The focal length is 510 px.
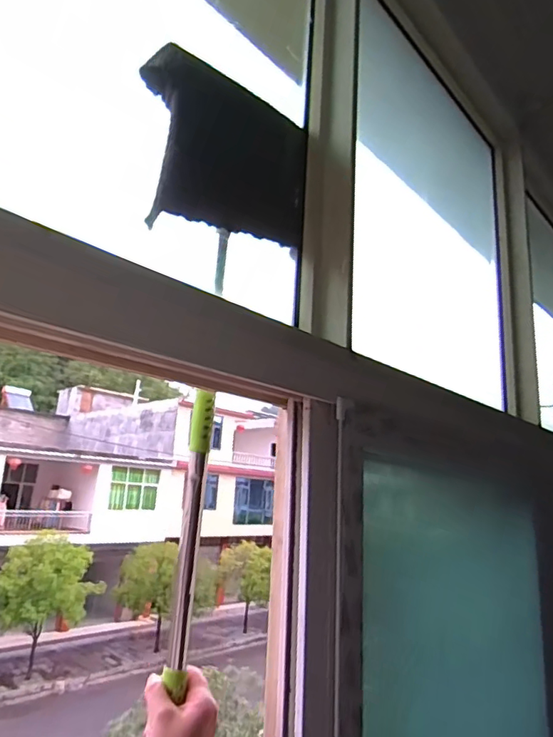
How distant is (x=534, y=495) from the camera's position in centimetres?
100.3

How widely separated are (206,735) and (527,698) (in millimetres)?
716

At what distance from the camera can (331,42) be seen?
2.350 feet

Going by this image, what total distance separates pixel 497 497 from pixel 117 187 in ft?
3.088

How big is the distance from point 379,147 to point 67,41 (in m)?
0.881

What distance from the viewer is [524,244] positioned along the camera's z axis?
1132 mm

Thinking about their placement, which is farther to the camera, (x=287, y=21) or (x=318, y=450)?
(x=287, y=21)

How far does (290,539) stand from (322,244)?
361 mm

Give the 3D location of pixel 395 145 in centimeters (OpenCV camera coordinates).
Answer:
(28.5, -53.1, 120.9)

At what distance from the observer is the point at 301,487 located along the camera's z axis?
21.63 inches

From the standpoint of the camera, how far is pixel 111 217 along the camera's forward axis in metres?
0.540

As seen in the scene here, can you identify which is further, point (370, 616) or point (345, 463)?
point (370, 616)

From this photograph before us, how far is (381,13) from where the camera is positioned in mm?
1078

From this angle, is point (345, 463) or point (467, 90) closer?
point (345, 463)

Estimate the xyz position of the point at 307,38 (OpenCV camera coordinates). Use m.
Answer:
(0.044, -0.470, 0.722)

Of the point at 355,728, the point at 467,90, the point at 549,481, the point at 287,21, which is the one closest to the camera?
the point at 355,728

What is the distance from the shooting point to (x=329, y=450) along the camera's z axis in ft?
1.845

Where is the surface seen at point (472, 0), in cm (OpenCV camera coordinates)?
(43.2, -81.3, 112.0)

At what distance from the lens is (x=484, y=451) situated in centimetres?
110.9

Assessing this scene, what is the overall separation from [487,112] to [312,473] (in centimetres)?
101.0

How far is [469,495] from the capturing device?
1110 mm

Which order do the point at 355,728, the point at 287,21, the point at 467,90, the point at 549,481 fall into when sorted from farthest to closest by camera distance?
the point at 467,90 > the point at 549,481 > the point at 287,21 > the point at 355,728

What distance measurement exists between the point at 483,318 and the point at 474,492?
1.285ft
